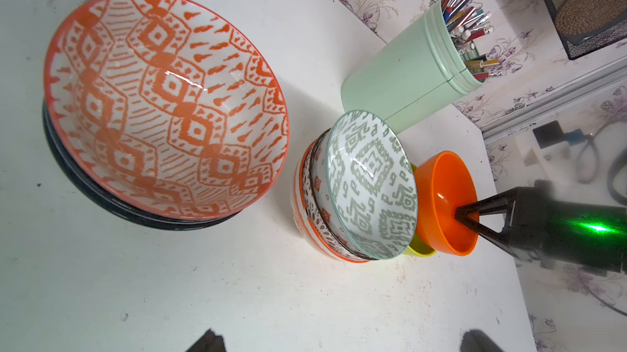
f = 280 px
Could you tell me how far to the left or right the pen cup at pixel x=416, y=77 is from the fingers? 8.0 cm right
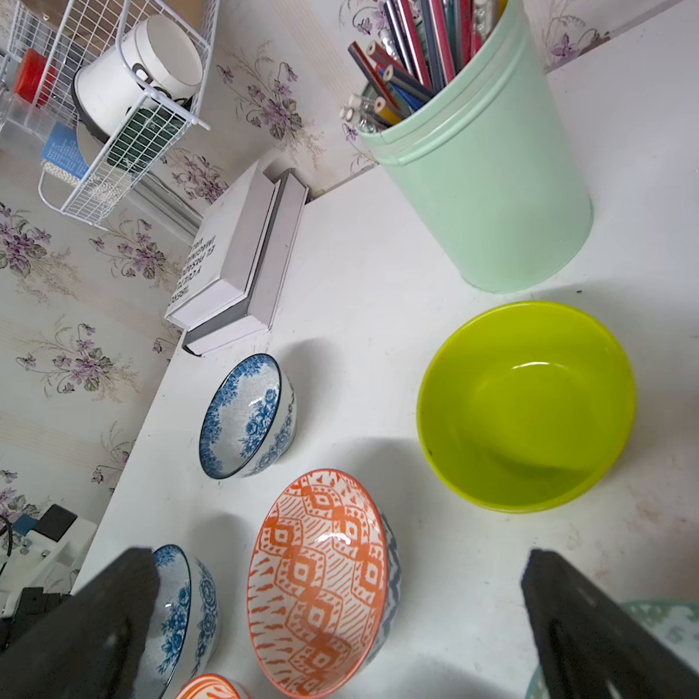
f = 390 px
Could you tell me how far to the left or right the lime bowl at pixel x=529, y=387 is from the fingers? 12.1 cm right
